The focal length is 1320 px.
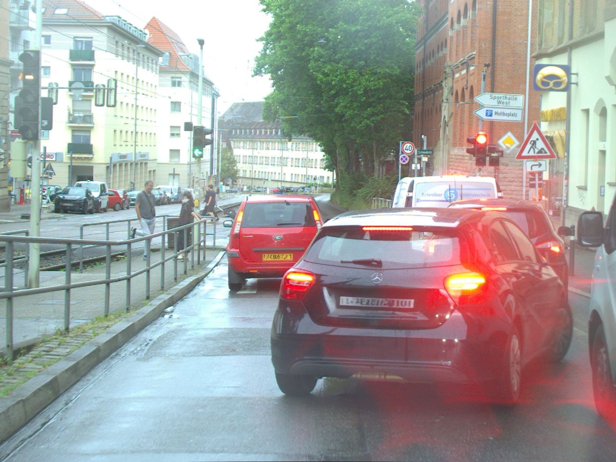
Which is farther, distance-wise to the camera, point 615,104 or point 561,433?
point 615,104

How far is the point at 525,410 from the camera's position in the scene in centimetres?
925

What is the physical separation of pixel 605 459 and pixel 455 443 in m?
1.25

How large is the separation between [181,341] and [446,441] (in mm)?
5915

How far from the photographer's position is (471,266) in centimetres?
899

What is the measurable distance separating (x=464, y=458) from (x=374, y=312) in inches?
45.8

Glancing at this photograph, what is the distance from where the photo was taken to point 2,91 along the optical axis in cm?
6523

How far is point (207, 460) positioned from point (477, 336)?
2.31m

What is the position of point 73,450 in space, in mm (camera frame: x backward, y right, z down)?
(-7825, -1393, 1297)

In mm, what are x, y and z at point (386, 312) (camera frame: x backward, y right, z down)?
(-9105, 544, 561)

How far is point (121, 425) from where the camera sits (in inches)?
345

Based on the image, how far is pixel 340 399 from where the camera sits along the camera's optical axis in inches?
371

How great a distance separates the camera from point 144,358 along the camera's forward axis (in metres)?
12.3

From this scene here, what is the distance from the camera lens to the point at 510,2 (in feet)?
194

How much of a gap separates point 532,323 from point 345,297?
1.27 m

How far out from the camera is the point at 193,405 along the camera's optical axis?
9.51 metres

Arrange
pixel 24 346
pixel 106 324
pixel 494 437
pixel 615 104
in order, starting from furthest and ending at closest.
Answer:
pixel 615 104, pixel 106 324, pixel 24 346, pixel 494 437

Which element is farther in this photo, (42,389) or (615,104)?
(615,104)

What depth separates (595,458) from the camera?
7.98 meters

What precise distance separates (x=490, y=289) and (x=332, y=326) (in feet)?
3.61

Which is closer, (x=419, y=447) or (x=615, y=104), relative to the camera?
(x=419, y=447)

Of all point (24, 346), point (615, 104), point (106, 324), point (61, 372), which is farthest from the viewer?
point (615, 104)

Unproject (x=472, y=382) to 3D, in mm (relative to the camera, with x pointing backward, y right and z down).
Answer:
(-8905, 1109, 1012)
